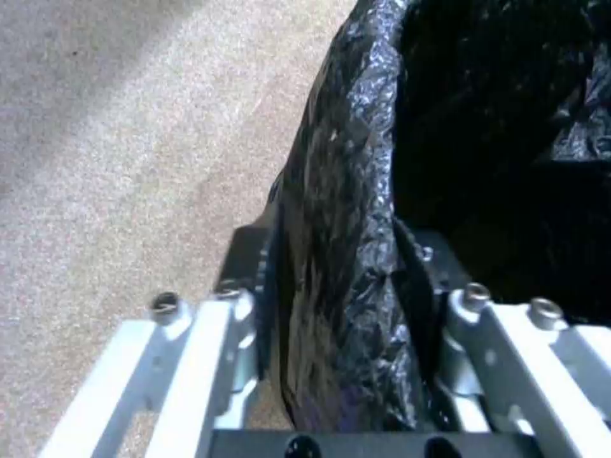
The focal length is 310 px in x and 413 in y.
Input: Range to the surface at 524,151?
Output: 19.6 cm
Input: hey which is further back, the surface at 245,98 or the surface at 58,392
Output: the surface at 245,98
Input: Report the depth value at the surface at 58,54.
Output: 32.5 cm
